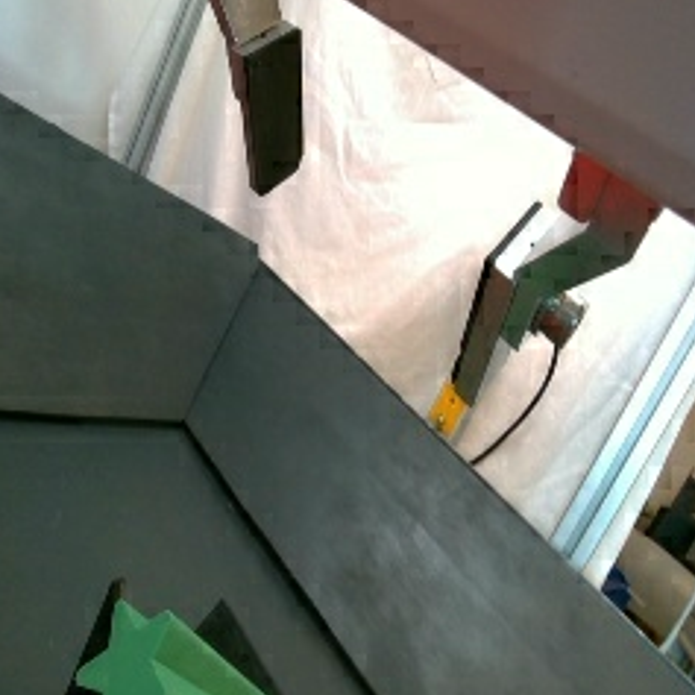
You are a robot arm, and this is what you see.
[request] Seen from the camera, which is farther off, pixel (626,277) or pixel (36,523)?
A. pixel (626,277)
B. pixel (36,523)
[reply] A. pixel (626,277)
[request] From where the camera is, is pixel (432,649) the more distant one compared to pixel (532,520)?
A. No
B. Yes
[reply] A. No
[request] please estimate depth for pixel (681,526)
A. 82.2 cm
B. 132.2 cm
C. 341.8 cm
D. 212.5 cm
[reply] C. 341.8 cm
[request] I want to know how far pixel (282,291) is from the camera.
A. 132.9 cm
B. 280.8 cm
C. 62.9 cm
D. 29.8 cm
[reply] C. 62.9 cm
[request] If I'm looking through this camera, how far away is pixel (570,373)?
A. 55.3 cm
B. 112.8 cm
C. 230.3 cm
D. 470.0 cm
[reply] A. 55.3 cm
